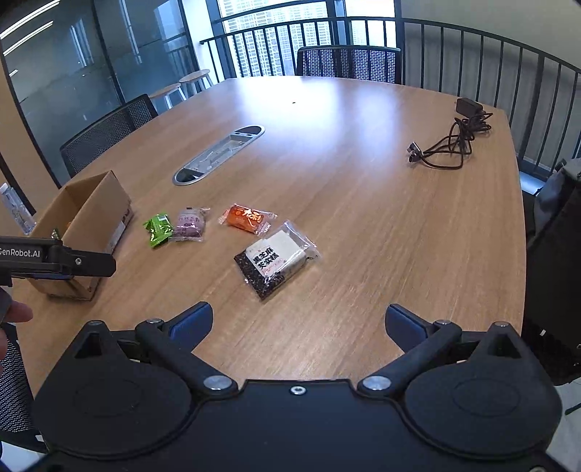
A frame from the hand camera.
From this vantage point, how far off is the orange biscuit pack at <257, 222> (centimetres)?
Roughly 36.0 centimetres.
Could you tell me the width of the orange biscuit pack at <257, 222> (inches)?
Roughly 1.2 inches.
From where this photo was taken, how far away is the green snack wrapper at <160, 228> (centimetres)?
Roughly 37.8 centimetres.
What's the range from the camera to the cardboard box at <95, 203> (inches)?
Roughly 13.3 inches.
